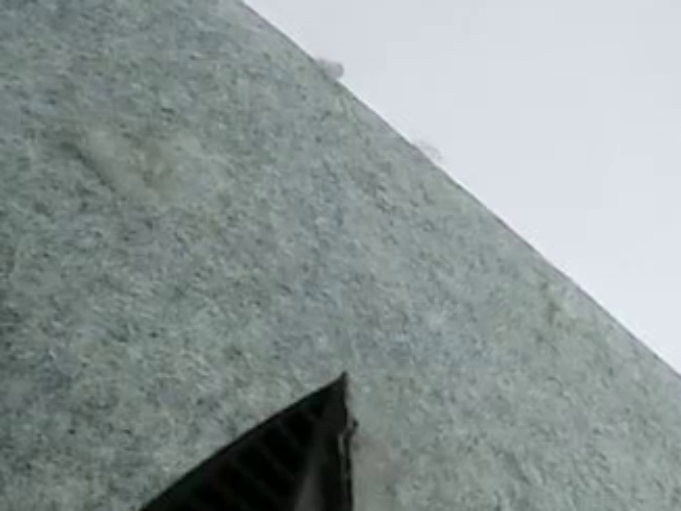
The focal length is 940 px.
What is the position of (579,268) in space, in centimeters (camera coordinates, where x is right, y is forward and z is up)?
(12.5, 48.5, -0.7)

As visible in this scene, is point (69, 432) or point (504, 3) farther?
point (504, 3)

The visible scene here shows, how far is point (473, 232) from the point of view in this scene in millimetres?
432

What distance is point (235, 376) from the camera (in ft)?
0.92

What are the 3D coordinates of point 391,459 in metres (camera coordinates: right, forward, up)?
(0.016, 0.300, -0.066)

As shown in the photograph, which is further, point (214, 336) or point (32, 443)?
point (214, 336)

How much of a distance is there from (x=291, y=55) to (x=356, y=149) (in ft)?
0.17

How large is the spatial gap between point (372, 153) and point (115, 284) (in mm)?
173

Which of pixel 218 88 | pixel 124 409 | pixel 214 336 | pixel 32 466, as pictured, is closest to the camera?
pixel 32 466

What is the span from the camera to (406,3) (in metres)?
0.44

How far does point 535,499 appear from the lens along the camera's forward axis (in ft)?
1.10

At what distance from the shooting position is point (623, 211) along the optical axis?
1.536 ft

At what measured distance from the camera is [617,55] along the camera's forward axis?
42.9 centimetres

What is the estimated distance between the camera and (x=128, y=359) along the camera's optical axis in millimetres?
258

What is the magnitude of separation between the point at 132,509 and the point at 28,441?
0.097 ft

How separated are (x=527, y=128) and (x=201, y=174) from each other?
0.19m

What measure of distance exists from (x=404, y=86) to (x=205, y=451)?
25.4 cm

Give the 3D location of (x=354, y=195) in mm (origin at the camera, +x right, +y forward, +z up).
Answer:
(6, 386, 25)

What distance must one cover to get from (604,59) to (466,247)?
10.9cm

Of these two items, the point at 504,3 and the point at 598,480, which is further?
the point at 504,3

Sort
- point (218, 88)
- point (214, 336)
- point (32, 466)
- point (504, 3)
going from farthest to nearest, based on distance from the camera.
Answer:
point (504, 3)
point (218, 88)
point (214, 336)
point (32, 466)

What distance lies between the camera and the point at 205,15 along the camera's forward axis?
1.307 feet

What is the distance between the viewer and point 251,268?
316 millimetres
